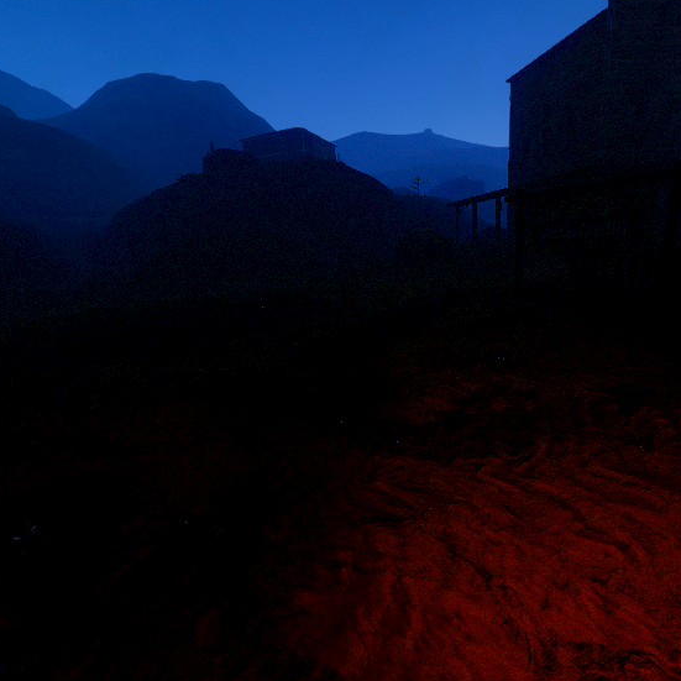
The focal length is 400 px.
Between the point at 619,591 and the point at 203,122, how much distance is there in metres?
88.2

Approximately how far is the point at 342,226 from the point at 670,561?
28009 mm

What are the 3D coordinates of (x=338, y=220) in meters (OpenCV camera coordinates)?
(-0.16, -8.61, 28.48)

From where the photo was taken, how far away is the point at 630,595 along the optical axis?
1636 millimetres

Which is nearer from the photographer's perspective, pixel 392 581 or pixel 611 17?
pixel 392 581

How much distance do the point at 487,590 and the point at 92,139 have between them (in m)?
89.6

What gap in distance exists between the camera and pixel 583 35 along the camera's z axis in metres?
20.0

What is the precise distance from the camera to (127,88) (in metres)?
78.6

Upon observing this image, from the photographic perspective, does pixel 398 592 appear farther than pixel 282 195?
No

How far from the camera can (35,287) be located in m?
22.4

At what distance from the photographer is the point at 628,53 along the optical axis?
19.0m

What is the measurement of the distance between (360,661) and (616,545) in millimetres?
1372

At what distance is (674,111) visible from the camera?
20.0m

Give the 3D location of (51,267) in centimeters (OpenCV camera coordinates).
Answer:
(-1812, -459, 2522)

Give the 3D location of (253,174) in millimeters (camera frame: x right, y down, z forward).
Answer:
(-6552, -12607, 30396)

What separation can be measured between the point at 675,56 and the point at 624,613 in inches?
1099

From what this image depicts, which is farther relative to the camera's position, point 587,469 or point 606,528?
point 587,469

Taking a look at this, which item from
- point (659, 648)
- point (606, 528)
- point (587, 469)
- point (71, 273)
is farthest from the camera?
point (71, 273)

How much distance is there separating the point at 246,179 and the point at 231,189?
56.9 inches

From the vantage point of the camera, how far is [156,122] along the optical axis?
240 feet

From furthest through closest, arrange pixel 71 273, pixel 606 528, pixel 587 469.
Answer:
pixel 71 273 > pixel 587 469 > pixel 606 528

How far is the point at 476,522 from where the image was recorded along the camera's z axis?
2.12 m

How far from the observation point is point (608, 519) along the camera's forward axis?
205 centimetres
